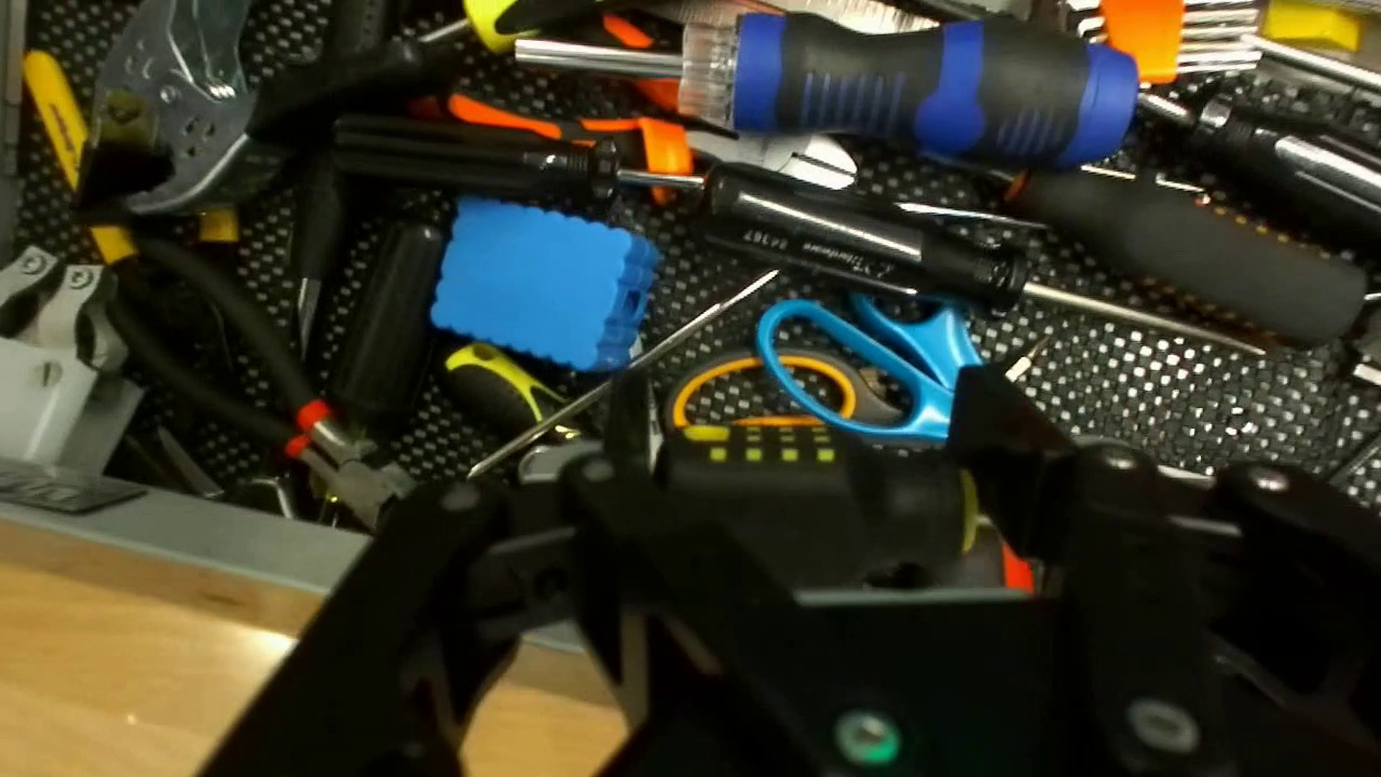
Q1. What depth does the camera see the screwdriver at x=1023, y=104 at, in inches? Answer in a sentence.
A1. Seen from the camera, the screwdriver at x=1023, y=104 lies at a depth of 9.3 inches.

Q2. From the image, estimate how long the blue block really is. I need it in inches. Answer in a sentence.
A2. A ruler laid along the blue block would read about 2.9 inches.

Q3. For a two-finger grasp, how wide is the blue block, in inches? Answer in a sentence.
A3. A gripper closing on the blue block needs an opening of about 2.0 inches.

